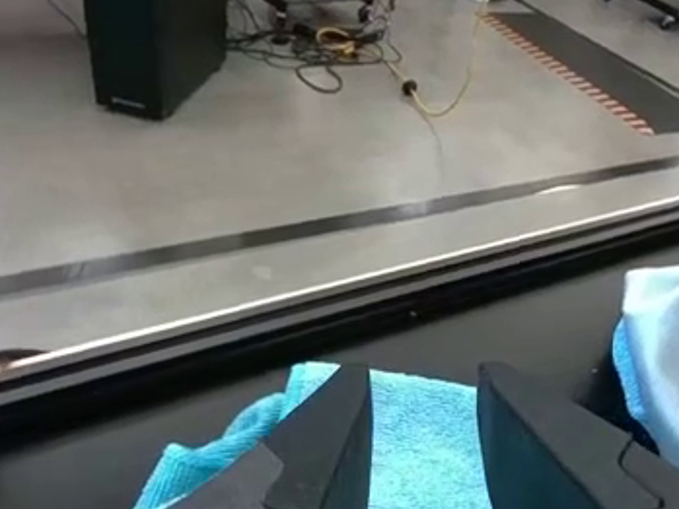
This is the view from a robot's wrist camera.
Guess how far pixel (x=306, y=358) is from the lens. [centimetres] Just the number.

33.0

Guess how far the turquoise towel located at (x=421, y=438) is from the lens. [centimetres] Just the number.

24.0

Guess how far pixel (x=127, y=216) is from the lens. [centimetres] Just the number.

178.8

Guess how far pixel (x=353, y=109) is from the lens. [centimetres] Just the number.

247.4

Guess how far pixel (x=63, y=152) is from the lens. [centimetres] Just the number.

200.2

